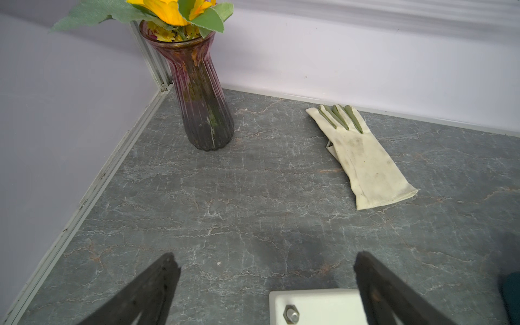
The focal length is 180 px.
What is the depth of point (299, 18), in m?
0.385
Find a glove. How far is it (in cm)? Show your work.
Pixel: (380, 186)
Edge pixels: (338, 105), (389, 204)
Size in the image = sqrt((389 - 338)^2 + (204 - 105)^2) = 111 px
Real size ≈ 23.9 cm
Depth = focal length * real size / size in the image = 180 * 23.9 / 111 = 38.8 cm
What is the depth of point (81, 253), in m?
0.292
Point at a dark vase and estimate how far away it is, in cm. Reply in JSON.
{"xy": [206, 114], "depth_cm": 33.3}
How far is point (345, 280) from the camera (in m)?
0.285
